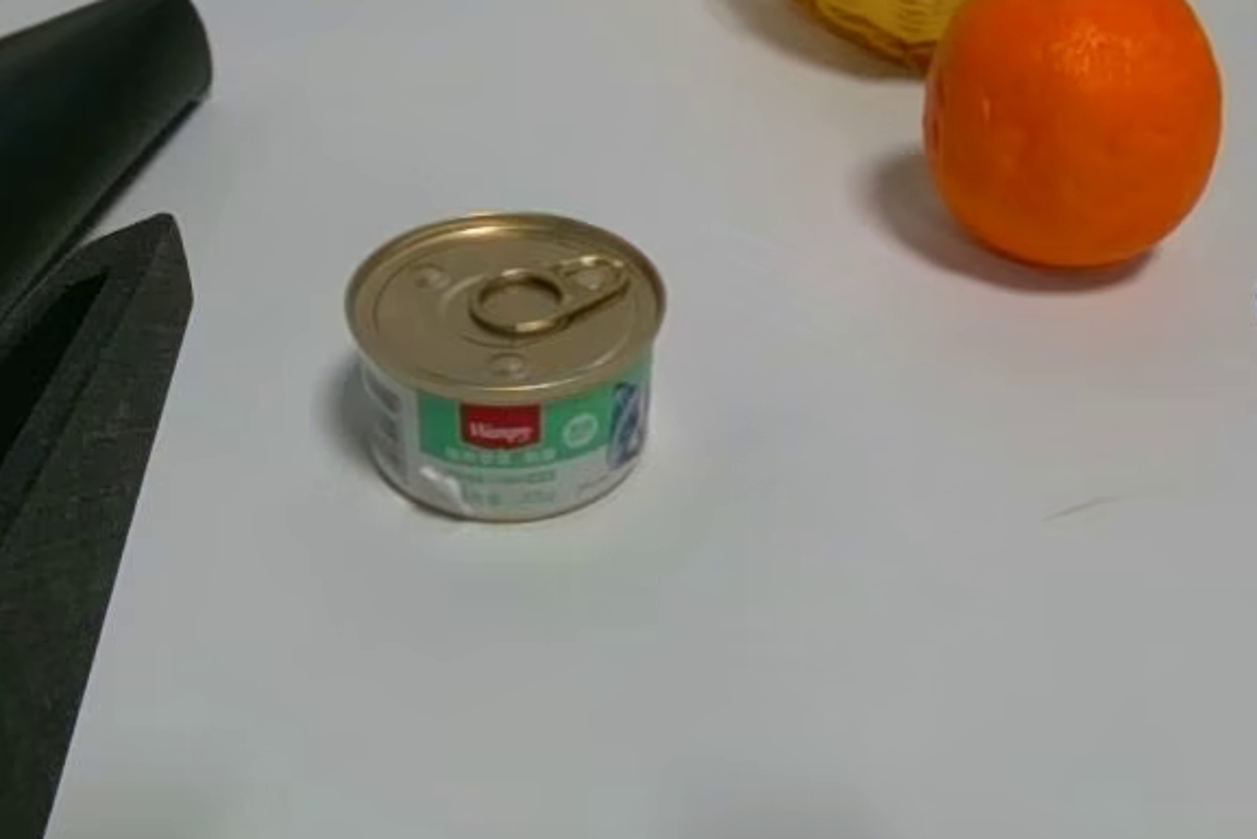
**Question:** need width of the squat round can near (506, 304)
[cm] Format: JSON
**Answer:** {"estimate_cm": 5.8}

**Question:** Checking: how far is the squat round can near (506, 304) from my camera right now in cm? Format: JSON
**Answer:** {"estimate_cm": 29.7}

